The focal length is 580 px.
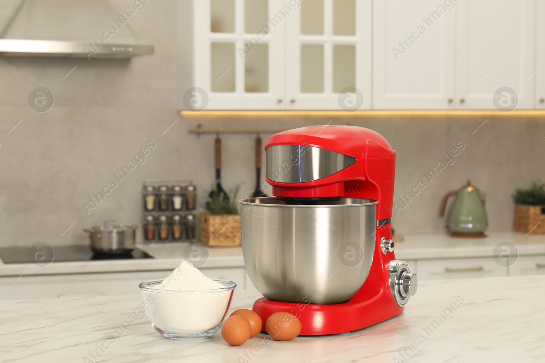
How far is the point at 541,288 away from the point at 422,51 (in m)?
1.63

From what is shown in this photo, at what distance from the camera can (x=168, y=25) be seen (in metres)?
2.86

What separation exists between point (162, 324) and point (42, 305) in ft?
1.28

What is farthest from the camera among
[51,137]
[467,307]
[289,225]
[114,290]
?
[51,137]

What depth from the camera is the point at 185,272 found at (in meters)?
0.96

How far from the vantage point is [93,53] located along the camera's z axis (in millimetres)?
2351

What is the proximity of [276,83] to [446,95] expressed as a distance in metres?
0.82

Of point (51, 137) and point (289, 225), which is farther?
point (51, 137)

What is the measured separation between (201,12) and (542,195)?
6.57 ft

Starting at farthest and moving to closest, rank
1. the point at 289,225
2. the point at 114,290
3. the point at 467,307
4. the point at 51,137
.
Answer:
the point at 51,137 > the point at 114,290 > the point at 467,307 > the point at 289,225

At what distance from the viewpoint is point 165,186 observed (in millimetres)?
2818

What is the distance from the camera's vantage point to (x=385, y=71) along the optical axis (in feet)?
8.81

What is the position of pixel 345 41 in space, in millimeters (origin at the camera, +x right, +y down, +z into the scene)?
(335, -641, 2661)

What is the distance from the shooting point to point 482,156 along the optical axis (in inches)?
126

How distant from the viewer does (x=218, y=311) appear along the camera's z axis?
0.94m

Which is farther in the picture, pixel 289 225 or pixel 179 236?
pixel 179 236

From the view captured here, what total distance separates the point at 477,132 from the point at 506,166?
10.1 inches

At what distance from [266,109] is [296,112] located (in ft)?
1.13

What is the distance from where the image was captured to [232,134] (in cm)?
294

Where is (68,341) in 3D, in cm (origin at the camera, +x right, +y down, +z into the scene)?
(-33, 26, 95)

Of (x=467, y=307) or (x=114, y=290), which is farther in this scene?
(x=114, y=290)

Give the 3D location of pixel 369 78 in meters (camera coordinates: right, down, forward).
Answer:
(0.44, -0.47, 2.67)

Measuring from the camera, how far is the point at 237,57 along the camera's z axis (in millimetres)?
2561
